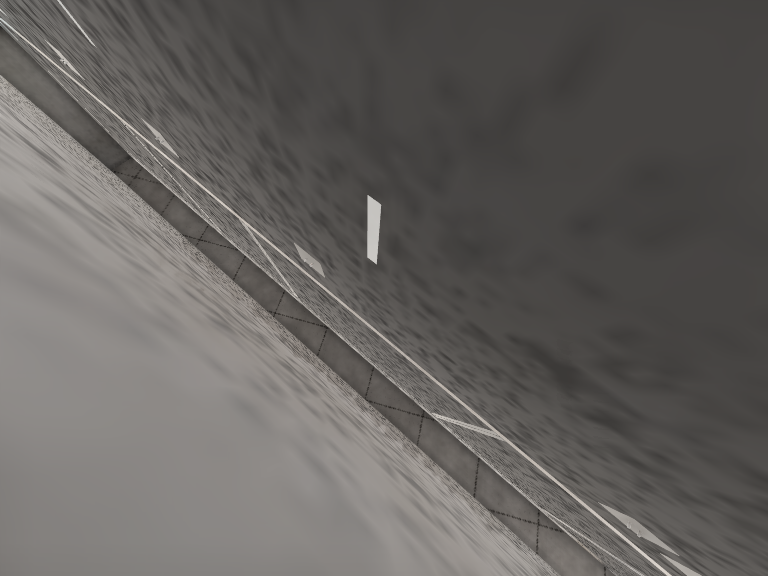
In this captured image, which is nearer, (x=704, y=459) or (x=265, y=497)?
(x=265, y=497)

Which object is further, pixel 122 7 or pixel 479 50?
pixel 122 7

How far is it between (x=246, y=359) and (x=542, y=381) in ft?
0.953

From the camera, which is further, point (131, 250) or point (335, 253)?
point (335, 253)

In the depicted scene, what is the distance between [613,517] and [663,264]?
67.0 centimetres

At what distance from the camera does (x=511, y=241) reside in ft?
0.584

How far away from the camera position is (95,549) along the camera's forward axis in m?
0.031

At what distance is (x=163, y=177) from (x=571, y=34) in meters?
1.935

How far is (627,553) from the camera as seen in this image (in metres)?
0.694

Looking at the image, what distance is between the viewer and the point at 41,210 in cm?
11.5

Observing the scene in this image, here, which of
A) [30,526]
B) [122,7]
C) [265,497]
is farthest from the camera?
[122,7]

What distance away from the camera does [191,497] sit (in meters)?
0.048

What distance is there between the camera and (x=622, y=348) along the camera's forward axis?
0.183 m

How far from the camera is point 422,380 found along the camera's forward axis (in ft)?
2.646

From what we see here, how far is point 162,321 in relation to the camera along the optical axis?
0.367ft

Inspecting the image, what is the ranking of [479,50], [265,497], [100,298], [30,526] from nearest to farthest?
[30,526] → [265,497] → [100,298] → [479,50]

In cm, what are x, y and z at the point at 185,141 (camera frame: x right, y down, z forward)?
(-40.1, -29.6, 55.9)

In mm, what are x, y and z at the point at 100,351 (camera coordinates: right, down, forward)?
(-65, 15, 63)

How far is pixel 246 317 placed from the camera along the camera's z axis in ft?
1.265

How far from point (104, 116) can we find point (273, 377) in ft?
5.608

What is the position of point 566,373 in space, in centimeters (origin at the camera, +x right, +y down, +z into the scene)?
(16.7, 7.8, 25.3)

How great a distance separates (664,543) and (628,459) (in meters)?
0.309
